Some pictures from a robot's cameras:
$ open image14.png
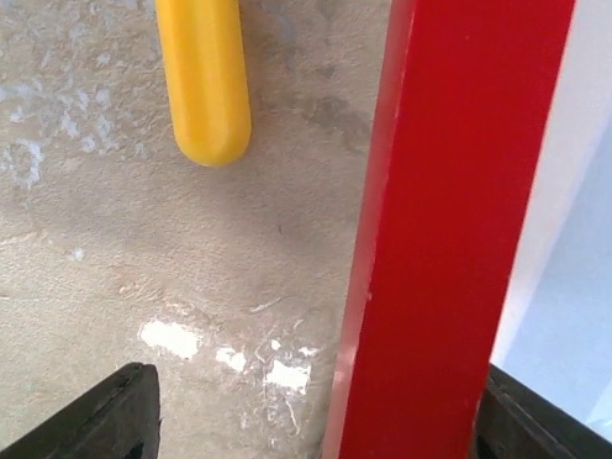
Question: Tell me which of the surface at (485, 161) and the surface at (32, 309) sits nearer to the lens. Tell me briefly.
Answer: Closer: the surface at (485, 161)

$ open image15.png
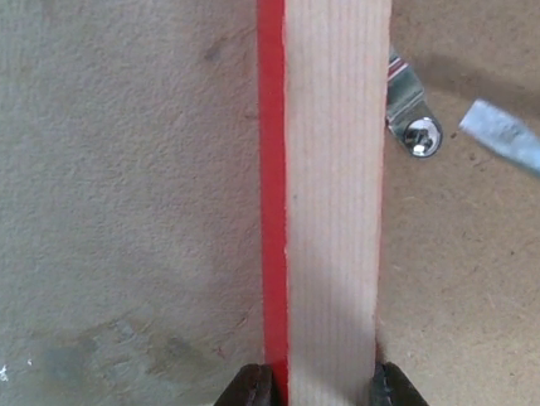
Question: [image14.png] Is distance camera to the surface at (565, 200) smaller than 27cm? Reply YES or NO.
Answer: YES

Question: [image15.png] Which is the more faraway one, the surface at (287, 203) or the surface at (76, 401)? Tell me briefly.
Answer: The surface at (76, 401), I'd say.

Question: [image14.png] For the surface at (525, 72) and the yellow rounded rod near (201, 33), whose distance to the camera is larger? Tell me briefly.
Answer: I think the yellow rounded rod near (201, 33).

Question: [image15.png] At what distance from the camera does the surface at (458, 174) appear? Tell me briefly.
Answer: The surface at (458, 174) sits about 9.1cm away.

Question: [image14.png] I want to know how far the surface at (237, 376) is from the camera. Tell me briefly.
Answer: Around 13.6cm.

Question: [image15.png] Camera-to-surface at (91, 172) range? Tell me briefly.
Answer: I'd estimate 8.4cm.

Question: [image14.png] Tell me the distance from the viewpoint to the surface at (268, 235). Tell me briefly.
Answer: Maybe 12.6cm.

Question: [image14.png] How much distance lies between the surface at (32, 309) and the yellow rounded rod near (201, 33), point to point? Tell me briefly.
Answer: It's about 8.9cm.

